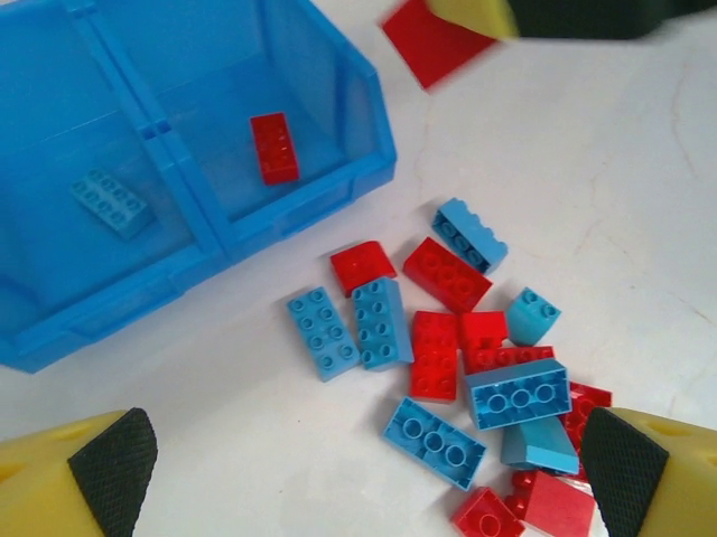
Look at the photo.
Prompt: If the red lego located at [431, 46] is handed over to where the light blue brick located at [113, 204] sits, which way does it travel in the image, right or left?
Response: Left

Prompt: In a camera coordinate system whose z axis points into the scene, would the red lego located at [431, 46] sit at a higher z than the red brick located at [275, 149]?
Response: No

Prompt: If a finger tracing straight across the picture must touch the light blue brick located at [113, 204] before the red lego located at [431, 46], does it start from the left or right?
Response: Left

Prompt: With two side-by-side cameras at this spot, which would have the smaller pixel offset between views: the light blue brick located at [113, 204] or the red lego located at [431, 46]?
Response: The light blue brick

